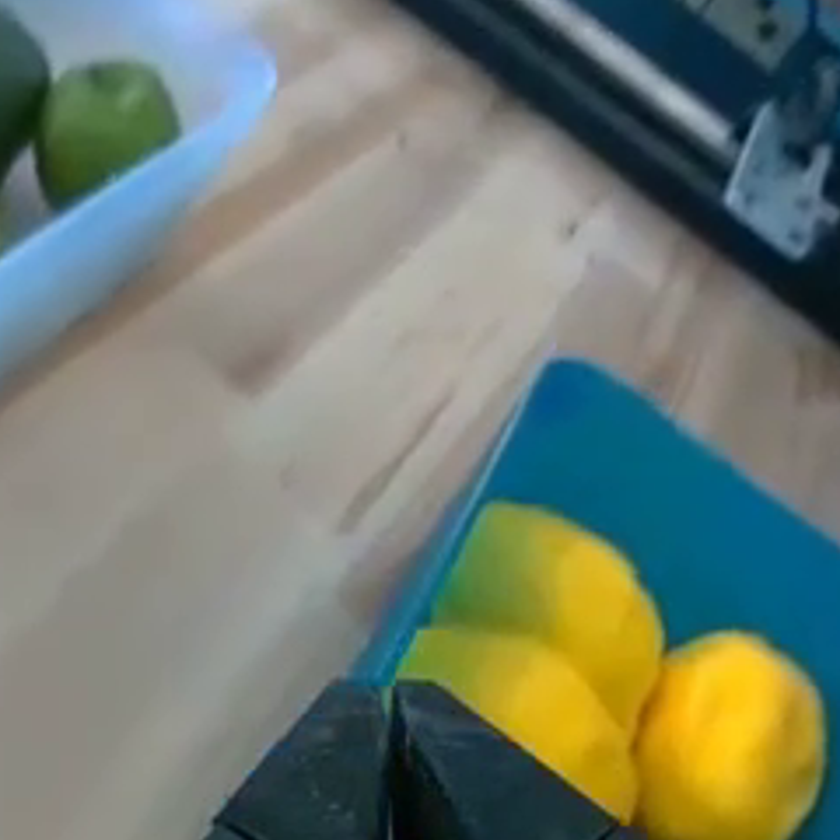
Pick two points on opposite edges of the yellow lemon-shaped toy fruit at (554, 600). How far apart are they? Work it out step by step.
Actual span ≈ 5.7 cm
Edge pixels: (462, 548), (660, 660)
Span in the image = sqrt((660 - 462)^2 + (660 - 548)^2) = 227 px
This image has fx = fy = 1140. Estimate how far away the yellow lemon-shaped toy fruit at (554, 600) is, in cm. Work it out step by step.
Distance = focal length * actual span / span in the image = 1140 * 5.7 / 227 = 28.6 cm
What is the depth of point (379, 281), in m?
0.41
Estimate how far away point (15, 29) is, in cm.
31.4
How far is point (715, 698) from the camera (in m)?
0.28
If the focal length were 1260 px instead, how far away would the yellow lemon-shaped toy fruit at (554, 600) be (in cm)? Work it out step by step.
Distance = focal length * actual span / span in the image = 1260 * 5.7 / 227 = 31.6 cm
